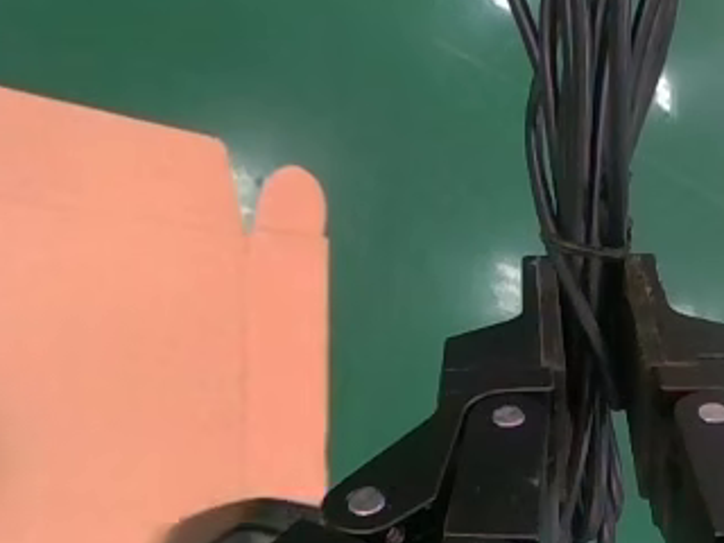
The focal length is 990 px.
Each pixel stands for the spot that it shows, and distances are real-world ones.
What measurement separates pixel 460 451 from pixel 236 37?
0.572 m

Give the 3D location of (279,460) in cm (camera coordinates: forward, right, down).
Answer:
(53.8, -4.1, 10.0)

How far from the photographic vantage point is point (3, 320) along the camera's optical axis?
451mm

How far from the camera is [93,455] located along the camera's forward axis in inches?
18.42

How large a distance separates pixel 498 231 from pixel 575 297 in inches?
26.61

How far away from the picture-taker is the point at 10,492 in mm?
440

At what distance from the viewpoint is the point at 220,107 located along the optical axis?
629 millimetres

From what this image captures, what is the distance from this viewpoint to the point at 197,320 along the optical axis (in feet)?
1.693

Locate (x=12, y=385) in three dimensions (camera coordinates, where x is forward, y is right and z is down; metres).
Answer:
(0.449, -0.145, 0.049)

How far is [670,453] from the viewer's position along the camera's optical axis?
109mm

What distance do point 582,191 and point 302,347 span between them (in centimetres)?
42.8

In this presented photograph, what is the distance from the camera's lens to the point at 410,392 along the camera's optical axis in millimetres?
704

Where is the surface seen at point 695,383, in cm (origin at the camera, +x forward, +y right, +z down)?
(11.4, 4.0, 1.4)

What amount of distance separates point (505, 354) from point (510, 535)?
38mm

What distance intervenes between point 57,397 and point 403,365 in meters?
0.293

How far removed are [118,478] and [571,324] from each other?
37.1cm

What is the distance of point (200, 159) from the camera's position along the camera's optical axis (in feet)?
1.746

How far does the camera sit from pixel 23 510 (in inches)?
17.42

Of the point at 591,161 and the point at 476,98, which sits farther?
the point at 476,98
